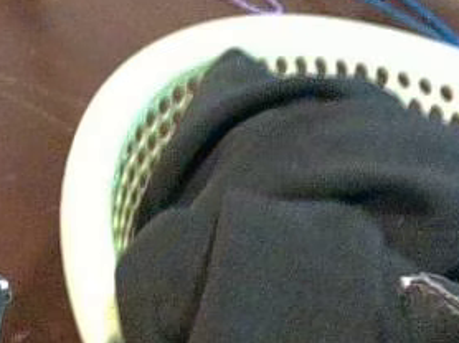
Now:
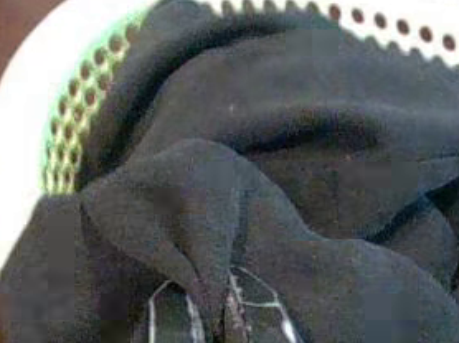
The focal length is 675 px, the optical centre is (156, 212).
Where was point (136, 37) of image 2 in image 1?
[198, 89]
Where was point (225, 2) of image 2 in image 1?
[280, 60]
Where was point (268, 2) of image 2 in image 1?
[319, 61]
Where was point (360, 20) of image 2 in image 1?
[406, 85]
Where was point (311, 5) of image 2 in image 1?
[359, 67]
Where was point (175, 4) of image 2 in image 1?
[237, 61]
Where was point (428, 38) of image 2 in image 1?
out of view
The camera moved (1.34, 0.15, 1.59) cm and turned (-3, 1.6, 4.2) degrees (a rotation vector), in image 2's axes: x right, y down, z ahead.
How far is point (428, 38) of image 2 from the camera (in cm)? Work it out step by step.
In image 1: out of view, so can't triangulate
Estimated depth ≈ 31.0 cm
